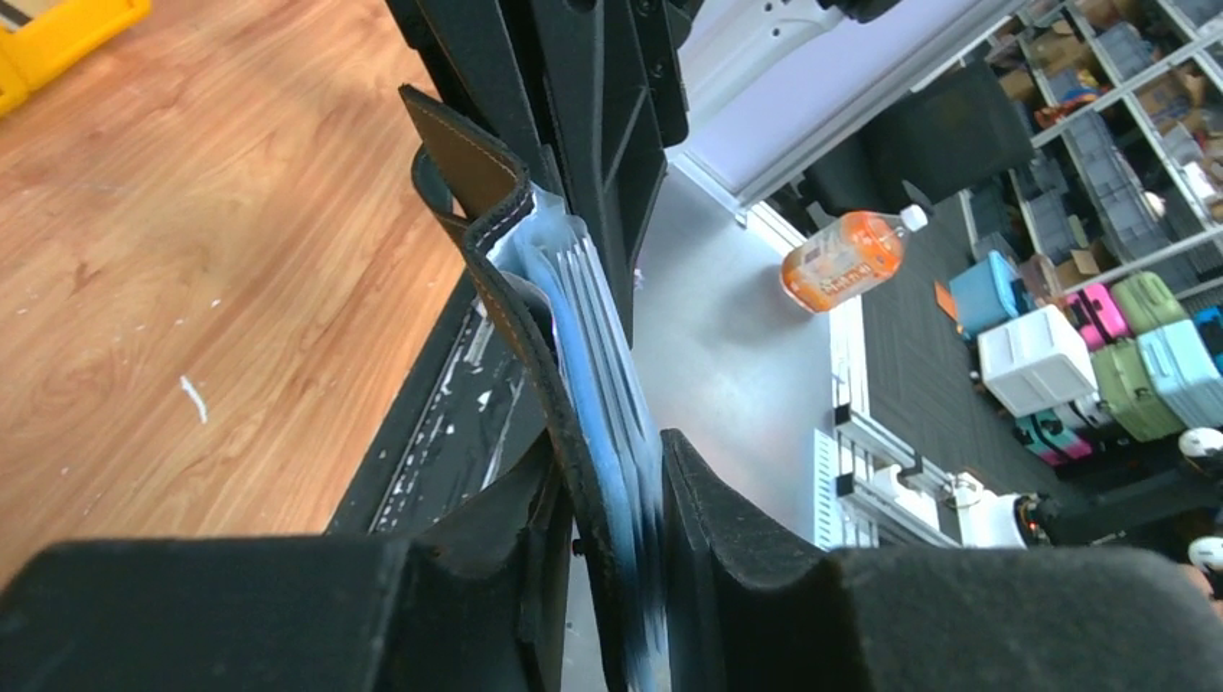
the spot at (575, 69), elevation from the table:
0.372 m
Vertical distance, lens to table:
0.449 m
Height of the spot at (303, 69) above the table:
0.000 m
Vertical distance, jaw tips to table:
0.338 m
